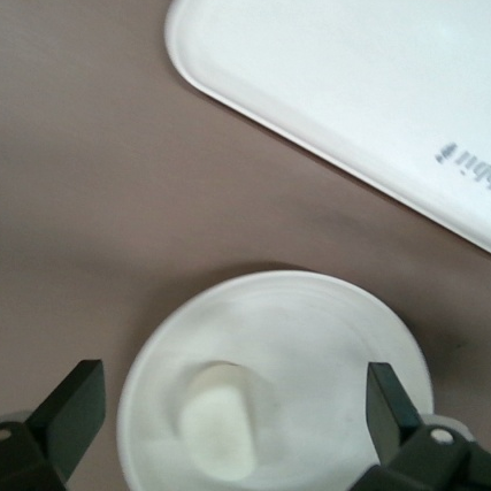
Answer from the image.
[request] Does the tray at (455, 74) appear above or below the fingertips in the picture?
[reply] The tray at (455, 74) appears above the fingertips in the picture.
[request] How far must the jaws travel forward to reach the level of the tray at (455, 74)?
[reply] Looks like 13.4 cm.
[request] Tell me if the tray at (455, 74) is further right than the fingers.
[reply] yes
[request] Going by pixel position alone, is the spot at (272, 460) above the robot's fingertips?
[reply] No.
